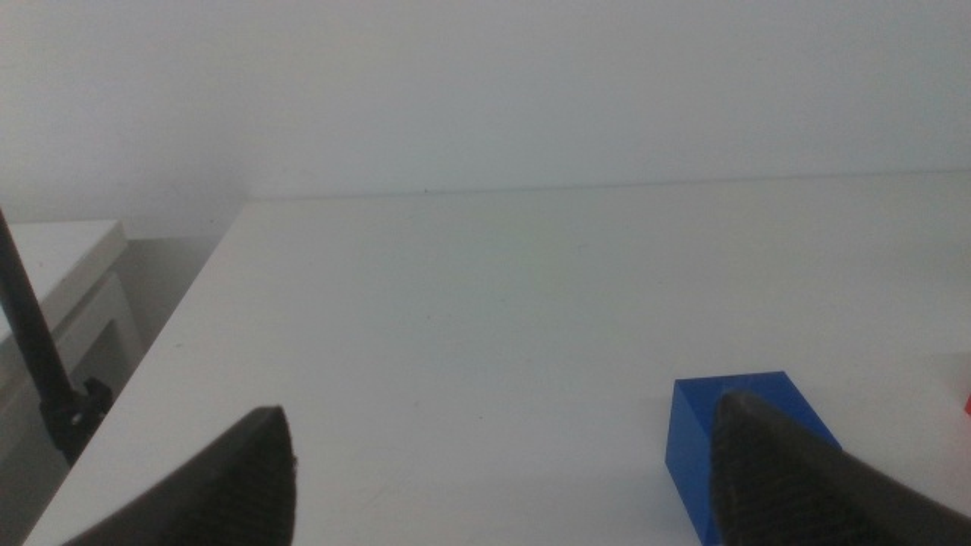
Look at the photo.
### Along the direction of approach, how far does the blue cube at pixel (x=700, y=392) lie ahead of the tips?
Estimated 163mm.

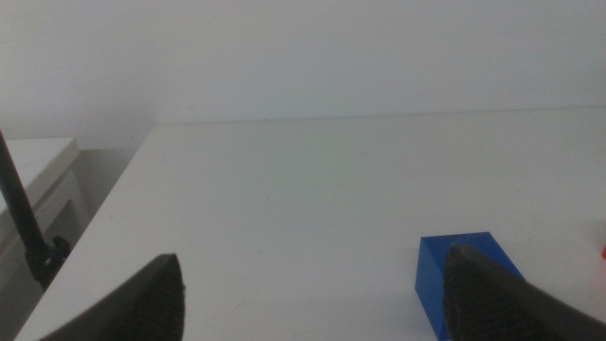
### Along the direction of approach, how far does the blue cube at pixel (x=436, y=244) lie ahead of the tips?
Estimated 163mm.

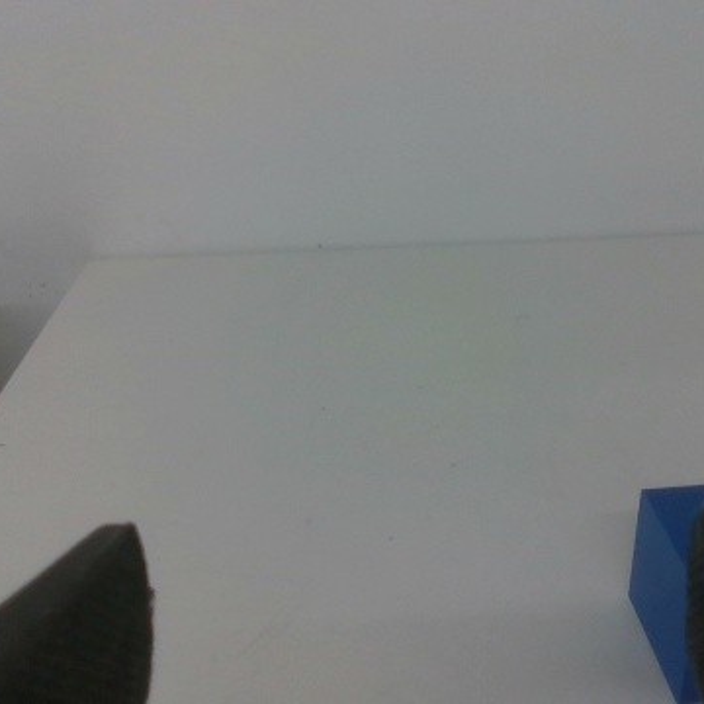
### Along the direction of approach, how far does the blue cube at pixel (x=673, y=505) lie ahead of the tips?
Estimated 162mm.

